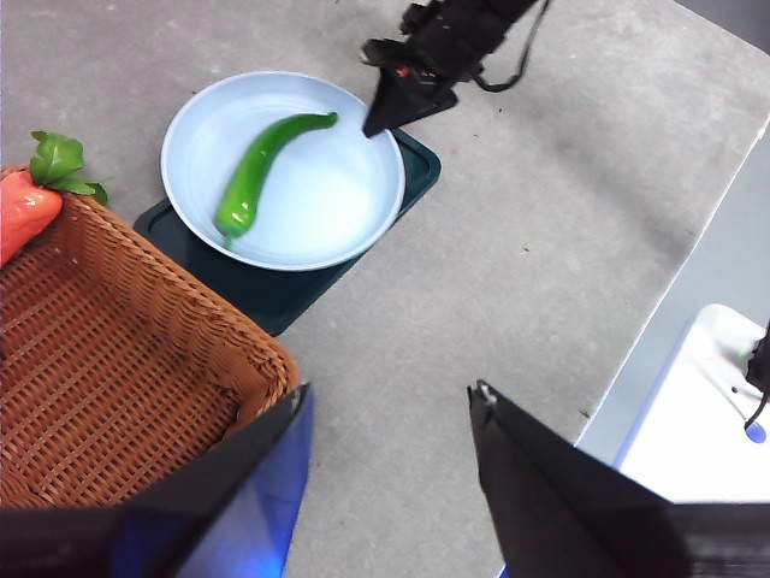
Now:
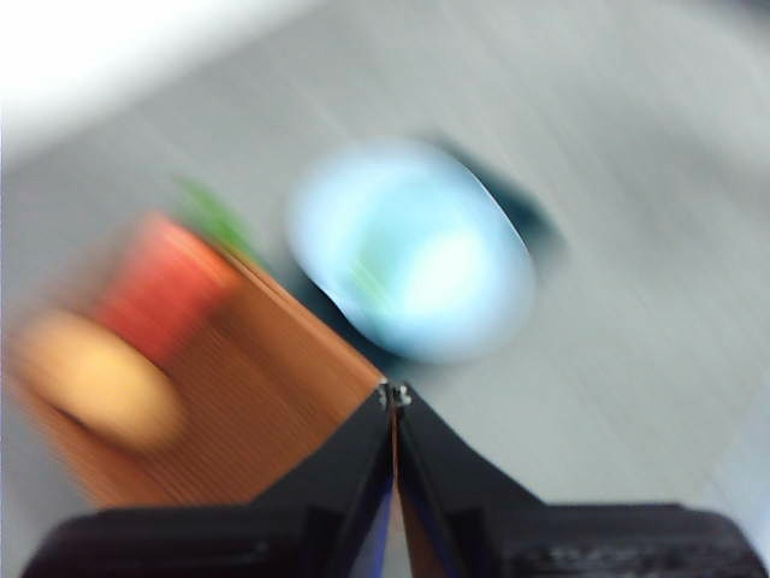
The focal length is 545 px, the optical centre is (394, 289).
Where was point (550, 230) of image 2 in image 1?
[438, 172]
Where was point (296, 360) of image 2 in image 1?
[165, 316]
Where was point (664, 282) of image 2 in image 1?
[546, 222]
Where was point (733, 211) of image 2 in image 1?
[609, 152]
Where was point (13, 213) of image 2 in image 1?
out of view
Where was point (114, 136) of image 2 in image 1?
out of view
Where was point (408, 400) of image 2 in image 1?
on the gripper
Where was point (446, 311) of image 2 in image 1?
[333, 257]
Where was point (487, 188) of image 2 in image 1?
hidden
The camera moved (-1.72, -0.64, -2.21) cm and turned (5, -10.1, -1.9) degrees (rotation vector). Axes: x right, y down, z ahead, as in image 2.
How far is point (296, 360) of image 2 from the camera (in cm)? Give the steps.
Match in image 1: (165, 316)
Lens distortion: small
Corrected for the turn = (165, 316) rotated by (-5, 10.1, 1.9) degrees = (269, 356)
Disparity in x = 269 - 296 = -27 px
Pixels from centre = 269 - 394 = -125 px
Depth = (focal length × move right - pixels from centre × move ahead) / disparity = (545 × (-1.72) - (-125) × (-2.21)) / (-27) = (-937.4 - 276.25) / (-27) = -1213.65 / (-27) = 45.0 cm
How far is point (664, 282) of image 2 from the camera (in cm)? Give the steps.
Match in image 1: (546, 222)
Lens distortion: small
Corrected for the turn = (546, 222) rotated by (-5, 10.1, 1.9) degrees = (656, 274)
Disparity in x = 656 - 664 = -8 px, too small to triangulate
Estimated depth ≈ 53.9 cm
